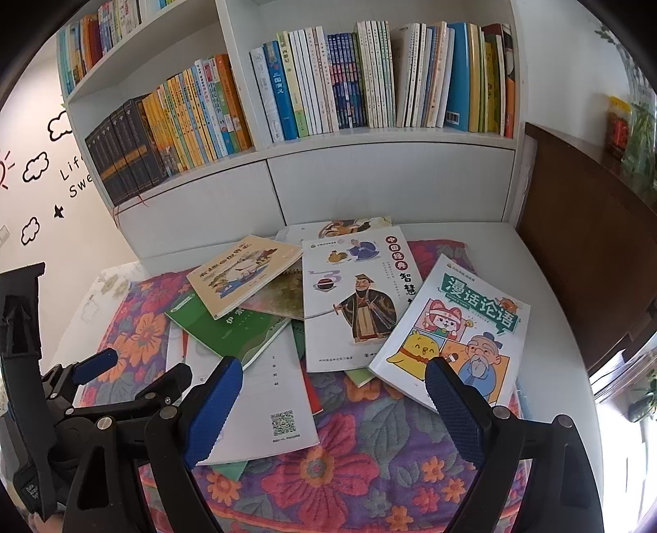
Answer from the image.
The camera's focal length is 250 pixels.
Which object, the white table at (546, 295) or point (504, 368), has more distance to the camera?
The white table at (546, 295) is more distant.

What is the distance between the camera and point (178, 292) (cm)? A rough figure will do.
It's roughly 45 cm from the lens.

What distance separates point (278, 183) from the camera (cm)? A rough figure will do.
Estimated at 45 cm.

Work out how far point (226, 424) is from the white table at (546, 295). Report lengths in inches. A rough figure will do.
Roughly 20 in.

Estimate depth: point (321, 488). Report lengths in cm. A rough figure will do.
Around 20 cm.

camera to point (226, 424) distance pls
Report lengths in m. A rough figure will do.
It's roughly 0.24 m from the lens.

